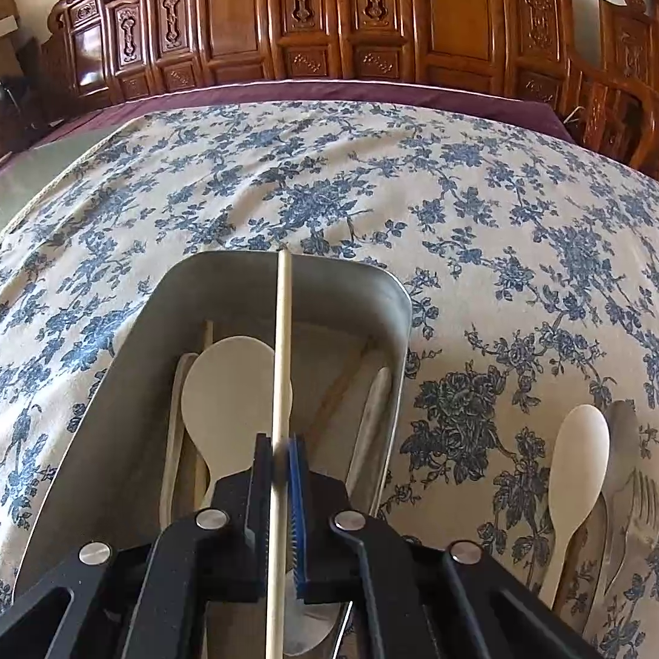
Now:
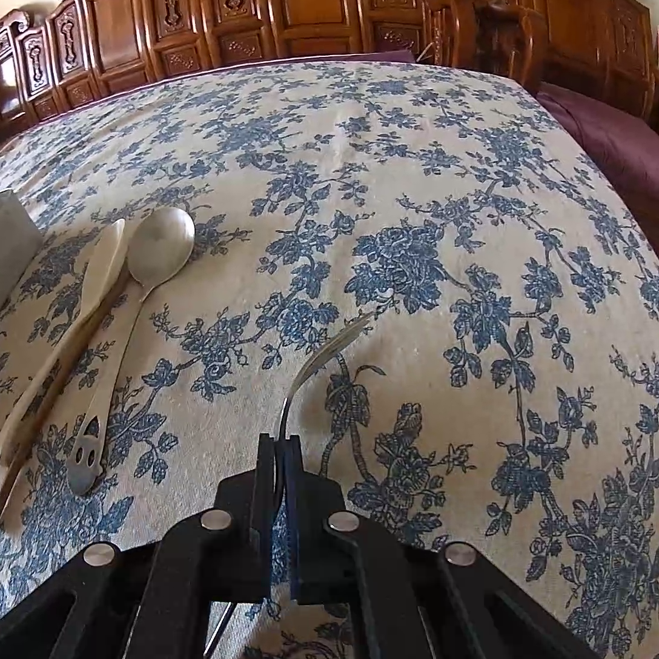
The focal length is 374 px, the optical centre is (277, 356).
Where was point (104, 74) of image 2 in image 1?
[212, 60]
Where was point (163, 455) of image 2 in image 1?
[636, 646]
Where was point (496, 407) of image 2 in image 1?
out of view
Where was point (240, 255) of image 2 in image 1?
[658, 460]
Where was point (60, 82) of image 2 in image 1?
[156, 61]
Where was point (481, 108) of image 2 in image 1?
out of view
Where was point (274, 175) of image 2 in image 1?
[643, 348]
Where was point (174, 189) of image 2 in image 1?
[564, 334]
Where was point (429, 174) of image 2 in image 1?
out of view
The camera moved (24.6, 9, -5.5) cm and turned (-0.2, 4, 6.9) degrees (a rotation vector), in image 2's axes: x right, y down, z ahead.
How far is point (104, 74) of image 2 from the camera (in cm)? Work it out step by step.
In image 1: (212, 60)
Lens distortion: too large to triangulate
Depth ≈ 99.8 cm
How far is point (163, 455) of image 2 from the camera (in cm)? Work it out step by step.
In image 1: (636, 646)
Lens distortion: too large to triangulate
Depth ≈ 14.1 cm
